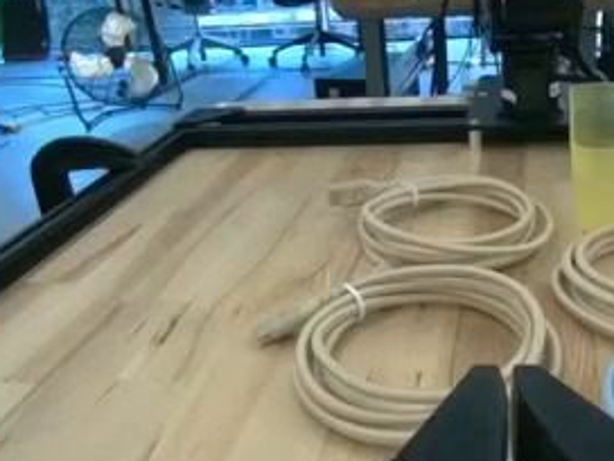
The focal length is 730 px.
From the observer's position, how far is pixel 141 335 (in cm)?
47.0

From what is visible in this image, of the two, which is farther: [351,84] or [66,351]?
[351,84]

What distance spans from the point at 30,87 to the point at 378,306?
16.917 ft

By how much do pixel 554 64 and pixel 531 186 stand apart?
0.156 m

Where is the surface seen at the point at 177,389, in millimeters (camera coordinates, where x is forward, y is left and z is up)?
(409, 68, -86)

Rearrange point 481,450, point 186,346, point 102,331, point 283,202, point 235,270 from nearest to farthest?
1. point 481,450
2. point 186,346
3. point 102,331
4. point 235,270
5. point 283,202

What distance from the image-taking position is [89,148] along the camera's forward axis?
718mm

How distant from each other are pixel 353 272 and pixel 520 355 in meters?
0.161

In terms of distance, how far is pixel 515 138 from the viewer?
2.334 ft

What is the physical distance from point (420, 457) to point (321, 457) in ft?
0.918

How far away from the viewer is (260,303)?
48.5cm

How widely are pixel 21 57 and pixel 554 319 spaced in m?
5.535

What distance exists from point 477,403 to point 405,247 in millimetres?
416

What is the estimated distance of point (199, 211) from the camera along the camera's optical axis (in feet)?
2.137

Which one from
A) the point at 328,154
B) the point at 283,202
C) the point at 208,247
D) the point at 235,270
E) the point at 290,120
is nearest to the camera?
the point at 235,270

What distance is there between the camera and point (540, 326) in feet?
1.250

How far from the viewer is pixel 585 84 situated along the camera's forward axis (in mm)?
689

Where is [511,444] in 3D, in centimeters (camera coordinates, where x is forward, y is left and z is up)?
(9.1, -2.6, -2.8)

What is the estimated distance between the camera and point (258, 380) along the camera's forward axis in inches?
15.97

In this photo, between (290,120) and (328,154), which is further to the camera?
(290,120)

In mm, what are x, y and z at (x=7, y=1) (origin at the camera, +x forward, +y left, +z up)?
(5338, 1926, 1500)

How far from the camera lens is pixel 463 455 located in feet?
0.235
